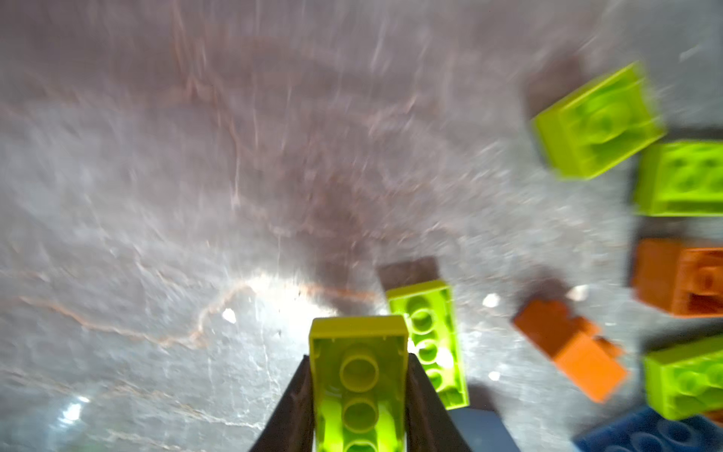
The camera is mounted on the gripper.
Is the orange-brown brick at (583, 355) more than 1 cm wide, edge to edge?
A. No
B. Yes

B

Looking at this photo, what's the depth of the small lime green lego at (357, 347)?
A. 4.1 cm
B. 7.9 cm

B

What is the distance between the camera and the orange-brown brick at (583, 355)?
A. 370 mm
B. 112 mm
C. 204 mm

B

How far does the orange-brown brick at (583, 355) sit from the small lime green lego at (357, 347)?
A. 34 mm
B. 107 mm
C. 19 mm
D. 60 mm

B

